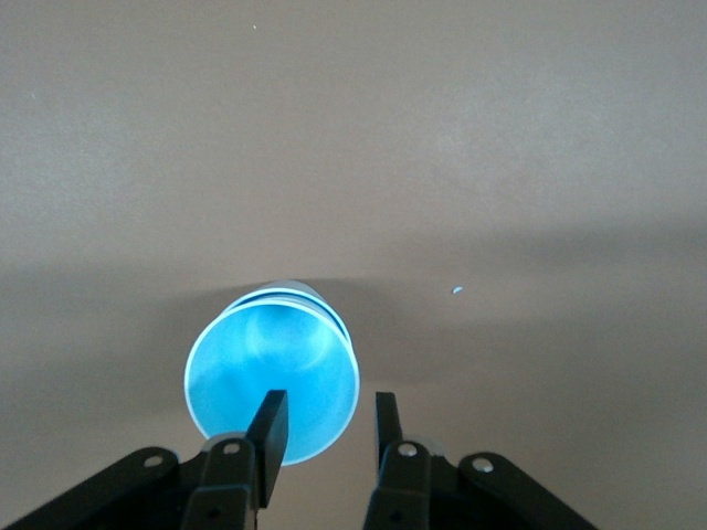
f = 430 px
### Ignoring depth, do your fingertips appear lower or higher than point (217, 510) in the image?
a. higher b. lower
a. higher

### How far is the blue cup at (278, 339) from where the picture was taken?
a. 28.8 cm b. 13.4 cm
a. 28.8 cm

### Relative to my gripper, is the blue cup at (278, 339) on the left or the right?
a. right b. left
b. left

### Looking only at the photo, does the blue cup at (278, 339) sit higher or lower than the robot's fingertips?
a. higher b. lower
a. higher

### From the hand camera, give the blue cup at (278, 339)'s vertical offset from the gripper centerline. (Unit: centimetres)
Up 0.5 cm

